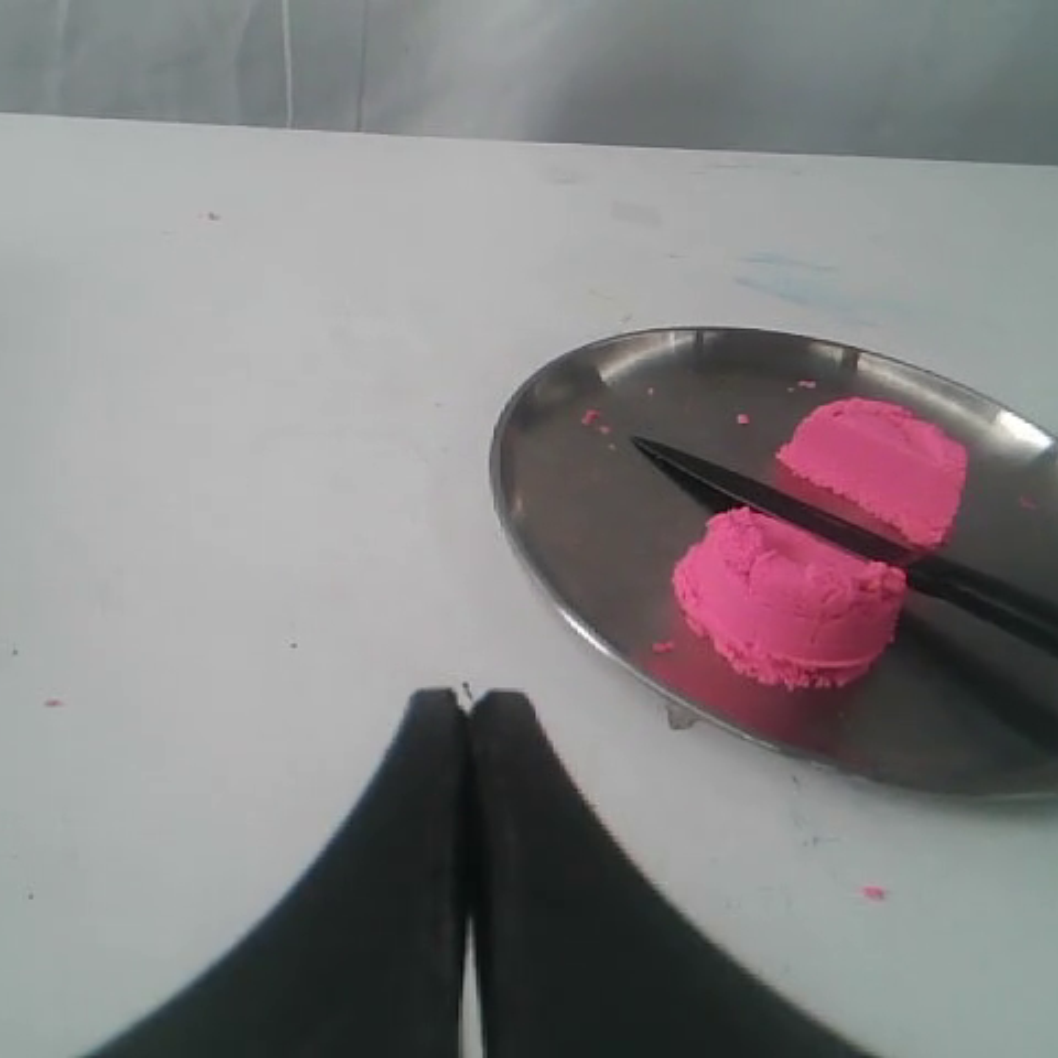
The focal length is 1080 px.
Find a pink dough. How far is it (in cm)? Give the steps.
Location: (862, 450)
Endpoints: (810, 417), (958, 505)
Size in pixels = sqrt((958 - 810)^2 + (505 - 417)^2) = 172 px
Physical size ≈ 6.5 cm
Depth = focal length * physical size / size in pixels = 1080 * 6.5 / 172 = 40.8 cm
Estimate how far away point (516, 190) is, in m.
0.688
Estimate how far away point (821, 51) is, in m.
0.843
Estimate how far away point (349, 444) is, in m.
0.439
